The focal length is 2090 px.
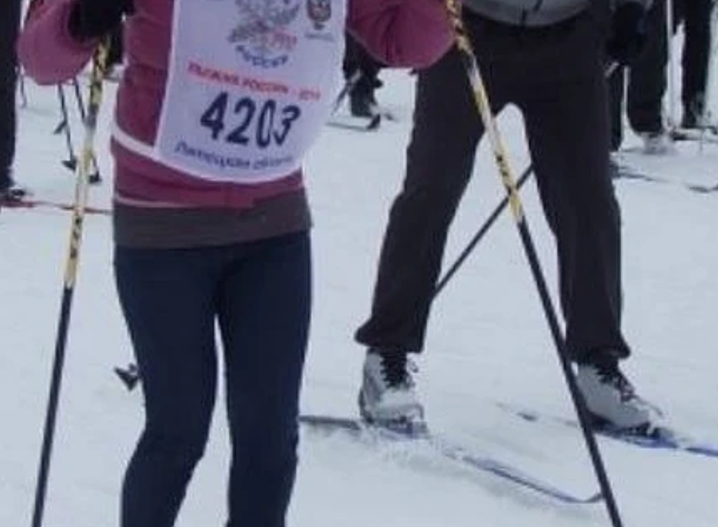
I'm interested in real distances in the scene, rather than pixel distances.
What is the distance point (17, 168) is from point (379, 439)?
5567 mm

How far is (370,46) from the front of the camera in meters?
4.27

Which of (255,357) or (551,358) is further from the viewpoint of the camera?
(551,358)

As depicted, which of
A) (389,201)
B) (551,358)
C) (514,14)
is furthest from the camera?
(389,201)

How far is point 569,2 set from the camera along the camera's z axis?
18.9ft

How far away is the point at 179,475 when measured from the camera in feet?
13.7

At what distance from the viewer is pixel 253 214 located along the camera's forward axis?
4.07 m

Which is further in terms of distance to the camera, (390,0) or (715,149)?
(715,149)

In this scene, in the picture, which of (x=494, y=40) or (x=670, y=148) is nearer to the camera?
(x=494, y=40)

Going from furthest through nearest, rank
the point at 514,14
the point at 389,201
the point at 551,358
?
the point at 389,201 → the point at 551,358 → the point at 514,14

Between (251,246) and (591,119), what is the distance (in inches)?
73.3

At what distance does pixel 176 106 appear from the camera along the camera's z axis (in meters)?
4.02

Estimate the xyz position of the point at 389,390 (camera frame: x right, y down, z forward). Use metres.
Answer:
(0.08, 0.35, 5.87)

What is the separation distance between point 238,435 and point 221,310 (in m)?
0.26

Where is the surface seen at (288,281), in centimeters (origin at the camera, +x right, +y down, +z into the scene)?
(-14, 4, 412)

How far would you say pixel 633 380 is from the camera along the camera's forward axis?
22.1 ft

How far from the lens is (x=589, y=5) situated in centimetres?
581

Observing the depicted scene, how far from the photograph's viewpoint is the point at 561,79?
5.69 m

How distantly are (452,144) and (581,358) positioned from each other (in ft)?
2.45

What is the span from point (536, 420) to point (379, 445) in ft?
1.94

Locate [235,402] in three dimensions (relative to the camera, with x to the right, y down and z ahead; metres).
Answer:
(-0.25, 0.28, 4.15)

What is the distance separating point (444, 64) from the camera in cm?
568

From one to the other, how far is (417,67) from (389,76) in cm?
907
